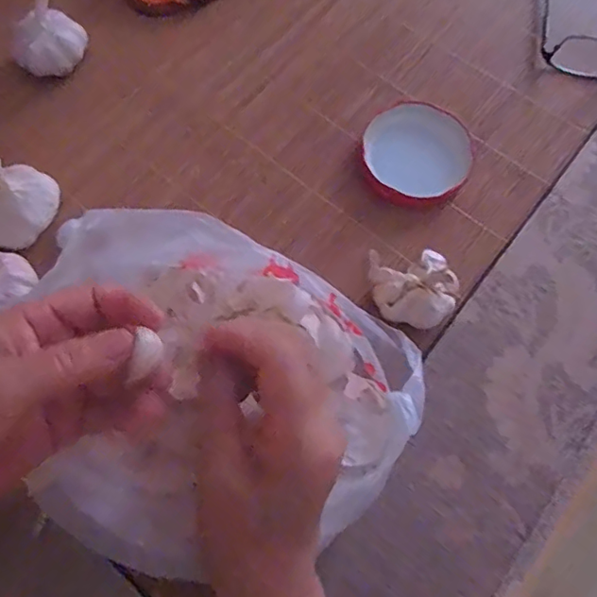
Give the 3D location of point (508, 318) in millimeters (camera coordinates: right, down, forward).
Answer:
(141, 13, 368)

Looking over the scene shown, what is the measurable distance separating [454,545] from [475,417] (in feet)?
0.25

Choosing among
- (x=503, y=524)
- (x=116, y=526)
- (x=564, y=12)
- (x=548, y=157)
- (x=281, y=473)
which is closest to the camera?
(x=281, y=473)

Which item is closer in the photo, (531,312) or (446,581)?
(446,581)

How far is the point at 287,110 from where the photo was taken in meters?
0.42

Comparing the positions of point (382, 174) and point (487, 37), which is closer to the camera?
point (382, 174)

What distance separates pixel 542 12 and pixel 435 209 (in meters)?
0.22

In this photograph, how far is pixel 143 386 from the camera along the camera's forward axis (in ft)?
0.81

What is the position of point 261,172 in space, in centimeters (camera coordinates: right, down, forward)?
(-2.9, -9.7, 40.0)

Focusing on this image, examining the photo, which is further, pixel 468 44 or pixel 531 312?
pixel 468 44

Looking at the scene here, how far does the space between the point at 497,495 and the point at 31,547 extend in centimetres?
27.5

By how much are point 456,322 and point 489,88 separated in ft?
0.67

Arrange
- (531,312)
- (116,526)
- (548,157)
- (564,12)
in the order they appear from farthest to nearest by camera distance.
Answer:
(564,12) > (548,157) > (531,312) > (116,526)

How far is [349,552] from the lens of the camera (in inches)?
12.59

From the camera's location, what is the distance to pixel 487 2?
46.4 cm

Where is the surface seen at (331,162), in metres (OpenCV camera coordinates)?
(0.024, -0.105, 0.406)

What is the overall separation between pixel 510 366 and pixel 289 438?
7.58 inches

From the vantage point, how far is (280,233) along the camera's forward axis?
1.262ft

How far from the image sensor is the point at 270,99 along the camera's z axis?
1.387ft

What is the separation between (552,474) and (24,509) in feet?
1.03

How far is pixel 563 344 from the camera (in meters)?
0.36

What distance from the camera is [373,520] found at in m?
0.33

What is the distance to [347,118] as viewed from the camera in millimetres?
419
